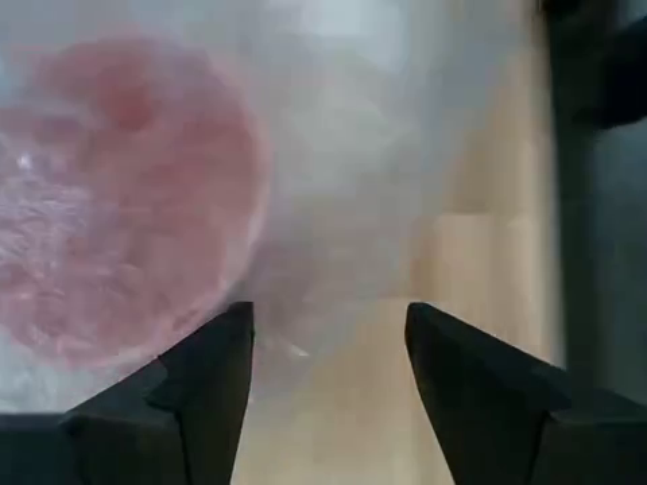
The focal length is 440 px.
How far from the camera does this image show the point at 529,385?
0.218 feet

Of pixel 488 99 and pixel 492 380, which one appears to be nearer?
pixel 492 380

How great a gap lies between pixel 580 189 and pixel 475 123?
0.174ft

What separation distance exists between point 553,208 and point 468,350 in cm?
14.1

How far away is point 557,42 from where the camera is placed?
0.201m

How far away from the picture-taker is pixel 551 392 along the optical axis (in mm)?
65

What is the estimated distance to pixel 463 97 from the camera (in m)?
0.205

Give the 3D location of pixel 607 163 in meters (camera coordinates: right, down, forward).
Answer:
(0.122, -0.034, 0.195)

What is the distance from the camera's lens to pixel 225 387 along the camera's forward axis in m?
0.077

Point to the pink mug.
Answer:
(109, 270)

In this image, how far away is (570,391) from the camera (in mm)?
65

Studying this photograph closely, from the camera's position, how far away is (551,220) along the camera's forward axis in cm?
19.4

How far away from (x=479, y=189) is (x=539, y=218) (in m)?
0.028

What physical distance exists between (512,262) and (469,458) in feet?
0.429

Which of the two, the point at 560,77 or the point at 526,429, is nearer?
the point at 526,429

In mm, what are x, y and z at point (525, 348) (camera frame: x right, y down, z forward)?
(84, 44, 186)

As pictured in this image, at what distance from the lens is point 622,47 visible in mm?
198

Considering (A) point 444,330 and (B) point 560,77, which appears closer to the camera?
(A) point 444,330
